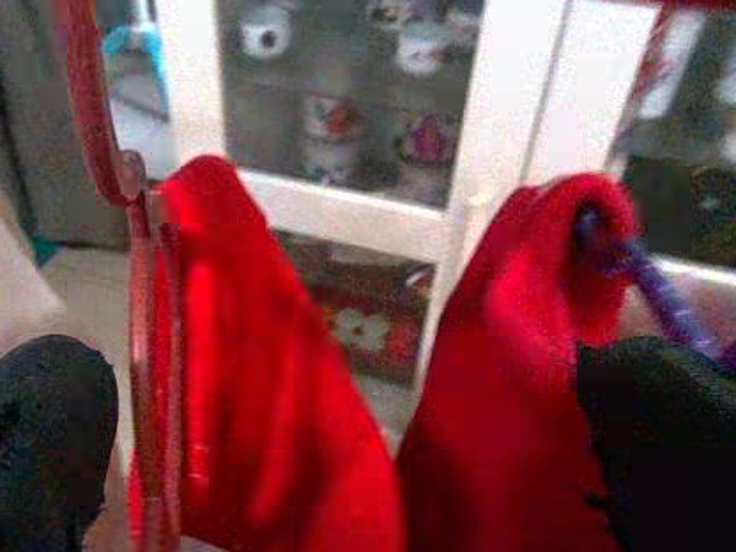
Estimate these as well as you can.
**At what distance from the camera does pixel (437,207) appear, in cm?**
75.3

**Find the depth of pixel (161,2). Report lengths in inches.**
27.3

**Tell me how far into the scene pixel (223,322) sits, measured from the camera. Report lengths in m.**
0.215

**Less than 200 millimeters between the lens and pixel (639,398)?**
Yes

